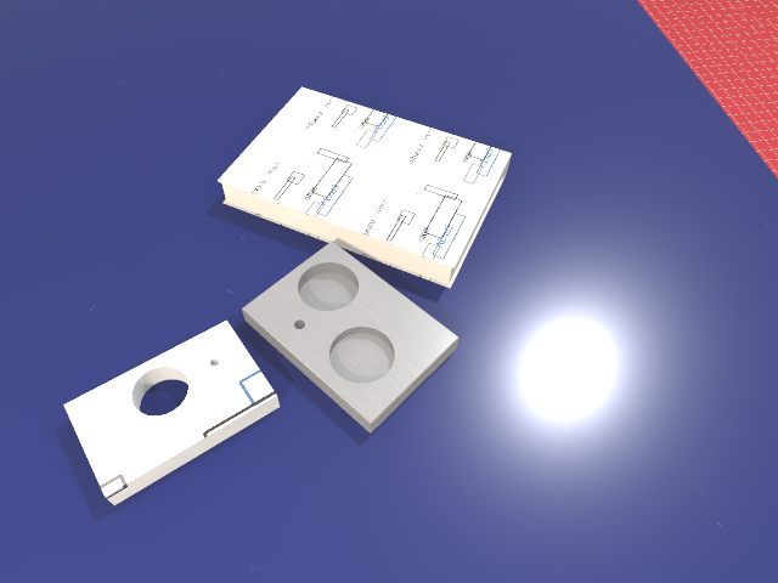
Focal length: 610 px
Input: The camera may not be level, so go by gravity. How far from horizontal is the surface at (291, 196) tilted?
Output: 0 deg.
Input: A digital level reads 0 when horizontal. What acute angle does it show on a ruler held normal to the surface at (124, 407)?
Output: 90 deg.
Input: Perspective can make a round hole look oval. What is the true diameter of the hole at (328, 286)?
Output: 4 cm.
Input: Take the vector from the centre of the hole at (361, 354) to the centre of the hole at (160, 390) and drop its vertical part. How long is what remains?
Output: 11 cm.
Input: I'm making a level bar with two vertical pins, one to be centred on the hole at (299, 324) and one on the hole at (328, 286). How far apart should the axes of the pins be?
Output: 3 cm.
